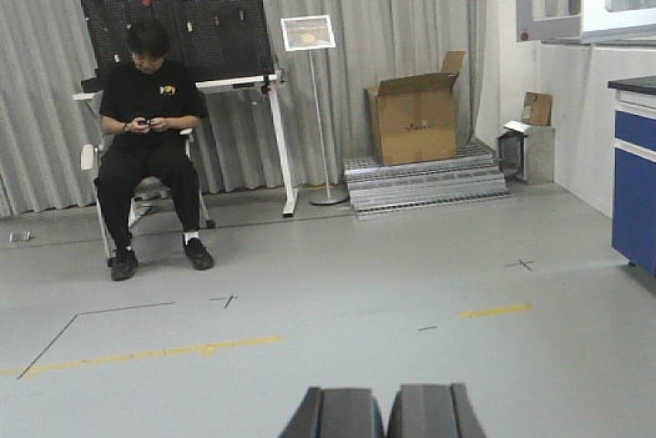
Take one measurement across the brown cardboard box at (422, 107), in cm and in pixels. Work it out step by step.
Actual span ≈ 54.1 cm
Opposite edges: (371, 114), (455, 104)
Span in the image = √((455 - 371)² + (114 - 104)²) = 85 px
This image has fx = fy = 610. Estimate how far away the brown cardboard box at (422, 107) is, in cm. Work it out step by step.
Distance from the camera = focal length · actual span / span in the image = 610 · 54.1 / 85 = 388.2 cm
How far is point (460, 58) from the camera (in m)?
3.88
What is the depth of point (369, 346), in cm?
218.1
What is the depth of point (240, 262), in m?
3.13
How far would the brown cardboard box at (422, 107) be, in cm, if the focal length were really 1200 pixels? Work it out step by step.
Distance from the camera = focal length · actual span / span in the image = 1200 · 54.1 / 85 = 763.8 cm
